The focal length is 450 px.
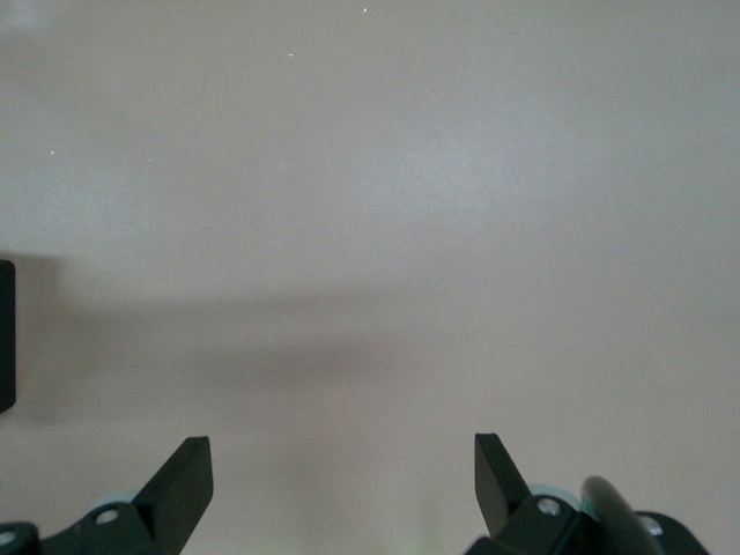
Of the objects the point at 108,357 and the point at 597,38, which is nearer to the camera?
the point at 597,38

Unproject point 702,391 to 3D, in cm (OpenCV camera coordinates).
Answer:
(47.2, 16.0, 63.4)

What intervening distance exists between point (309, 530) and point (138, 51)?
29.09 inches

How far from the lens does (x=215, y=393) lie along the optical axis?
2.177 feet

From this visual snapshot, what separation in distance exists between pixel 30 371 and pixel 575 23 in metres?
0.922

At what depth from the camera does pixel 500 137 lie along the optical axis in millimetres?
604

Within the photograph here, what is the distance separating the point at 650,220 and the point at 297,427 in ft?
1.903

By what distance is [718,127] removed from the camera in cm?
59.1

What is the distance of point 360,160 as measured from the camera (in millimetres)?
615

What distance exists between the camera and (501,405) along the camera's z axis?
648 millimetres

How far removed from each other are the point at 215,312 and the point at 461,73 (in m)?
0.478

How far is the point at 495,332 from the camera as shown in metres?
0.636

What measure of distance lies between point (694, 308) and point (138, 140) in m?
0.814

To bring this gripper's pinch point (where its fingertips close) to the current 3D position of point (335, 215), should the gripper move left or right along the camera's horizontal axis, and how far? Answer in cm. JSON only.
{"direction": "left", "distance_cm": 4.1}

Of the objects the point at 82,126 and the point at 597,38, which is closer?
the point at 597,38

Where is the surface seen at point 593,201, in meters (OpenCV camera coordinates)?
(0.302, -0.106, 0.609)

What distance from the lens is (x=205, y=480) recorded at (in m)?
0.150

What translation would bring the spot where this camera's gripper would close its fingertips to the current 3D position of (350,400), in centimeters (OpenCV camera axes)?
(-2.2, 11.8, 49.2)

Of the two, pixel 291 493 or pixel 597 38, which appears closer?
pixel 597 38

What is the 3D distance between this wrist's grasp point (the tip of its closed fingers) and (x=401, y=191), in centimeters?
49.1

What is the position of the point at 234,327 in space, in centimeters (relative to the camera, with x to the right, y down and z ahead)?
(-20.2, 7.1, 65.1)

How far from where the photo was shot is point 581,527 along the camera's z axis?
0.322 ft

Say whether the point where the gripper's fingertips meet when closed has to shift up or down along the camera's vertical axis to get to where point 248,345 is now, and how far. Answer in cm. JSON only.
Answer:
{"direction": "down", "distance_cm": 3.6}

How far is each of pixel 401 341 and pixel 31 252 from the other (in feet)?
1.823

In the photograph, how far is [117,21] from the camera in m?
0.605
